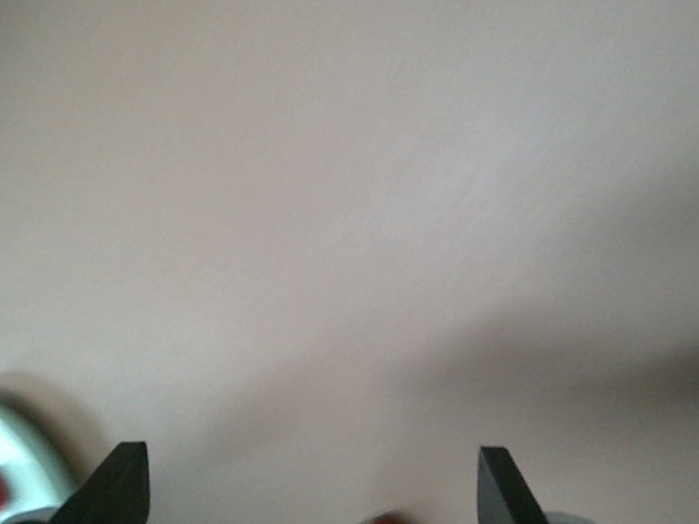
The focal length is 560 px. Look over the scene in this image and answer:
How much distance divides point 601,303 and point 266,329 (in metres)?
0.164

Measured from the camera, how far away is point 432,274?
0.810 ft

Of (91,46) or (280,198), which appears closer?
(280,198)

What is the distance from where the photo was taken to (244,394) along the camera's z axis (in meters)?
0.310

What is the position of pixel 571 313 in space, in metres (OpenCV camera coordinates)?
(0.088, 0.021, 0.222)

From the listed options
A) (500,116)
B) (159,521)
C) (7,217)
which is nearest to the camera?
(500,116)

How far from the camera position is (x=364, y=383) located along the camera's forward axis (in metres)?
0.272

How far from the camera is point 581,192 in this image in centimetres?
21.3

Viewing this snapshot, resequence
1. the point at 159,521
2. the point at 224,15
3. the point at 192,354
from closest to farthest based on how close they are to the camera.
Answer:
1. the point at 224,15
2. the point at 192,354
3. the point at 159,521

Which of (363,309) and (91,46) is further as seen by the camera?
(91,46)

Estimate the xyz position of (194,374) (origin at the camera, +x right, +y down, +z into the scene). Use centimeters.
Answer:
(-9.0, 6.5, 32.5)

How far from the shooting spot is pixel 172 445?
34.4 centimetres

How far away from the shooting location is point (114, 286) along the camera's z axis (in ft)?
1.135

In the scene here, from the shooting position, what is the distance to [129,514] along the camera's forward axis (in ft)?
0.452

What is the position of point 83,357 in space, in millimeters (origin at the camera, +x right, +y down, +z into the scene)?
(-177, 63, 371)

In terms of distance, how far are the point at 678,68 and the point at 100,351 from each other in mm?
348

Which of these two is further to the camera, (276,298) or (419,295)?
(276,298)

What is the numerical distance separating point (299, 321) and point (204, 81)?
0.439ft

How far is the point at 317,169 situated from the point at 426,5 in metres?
0.087

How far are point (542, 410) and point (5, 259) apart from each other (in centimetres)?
37.0

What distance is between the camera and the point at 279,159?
0.275 metres

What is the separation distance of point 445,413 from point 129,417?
21.5 centimetres

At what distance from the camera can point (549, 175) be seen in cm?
21.8
